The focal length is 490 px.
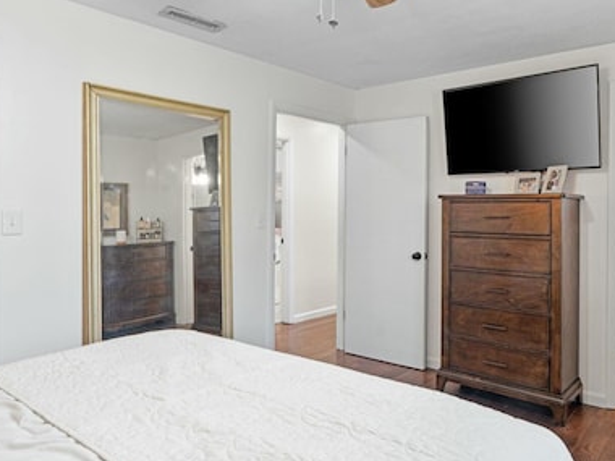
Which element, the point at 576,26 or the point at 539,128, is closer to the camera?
the point at 576,26

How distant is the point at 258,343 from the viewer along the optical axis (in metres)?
3.51

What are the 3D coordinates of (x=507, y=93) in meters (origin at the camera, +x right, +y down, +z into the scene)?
(1.36, -0.94, 3.11)

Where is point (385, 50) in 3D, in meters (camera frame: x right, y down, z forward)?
(0.52, -1.18, 3.11)

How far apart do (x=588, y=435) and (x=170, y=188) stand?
110 inches

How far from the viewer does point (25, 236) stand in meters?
2.59

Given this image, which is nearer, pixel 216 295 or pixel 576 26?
pixel 576 26

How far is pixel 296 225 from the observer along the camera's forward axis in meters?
5.27

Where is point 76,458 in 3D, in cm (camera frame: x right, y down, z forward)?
(-48, 49, 118)

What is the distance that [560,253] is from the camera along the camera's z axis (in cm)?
265

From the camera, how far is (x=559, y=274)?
266 cm

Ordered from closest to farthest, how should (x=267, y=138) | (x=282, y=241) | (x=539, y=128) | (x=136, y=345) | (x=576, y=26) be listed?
(x=136, y=345)
(x=576, y=26)
(x=539, y=128)
(x=267, y=138)
(x=282, y=241)

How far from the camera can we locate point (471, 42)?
2.84 m

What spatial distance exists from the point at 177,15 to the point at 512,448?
8.56 feet

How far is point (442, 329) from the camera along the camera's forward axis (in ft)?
10.4

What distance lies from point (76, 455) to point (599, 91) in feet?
10.2

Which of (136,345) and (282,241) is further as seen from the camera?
(282,241)

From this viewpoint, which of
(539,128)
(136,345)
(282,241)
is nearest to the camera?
(136,345)

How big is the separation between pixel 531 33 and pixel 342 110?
1.80 meters

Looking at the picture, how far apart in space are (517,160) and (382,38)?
1219 mm

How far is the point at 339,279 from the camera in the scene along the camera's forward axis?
4378 millimetres

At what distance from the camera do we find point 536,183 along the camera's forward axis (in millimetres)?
3033

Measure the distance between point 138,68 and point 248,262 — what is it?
1.37 meters
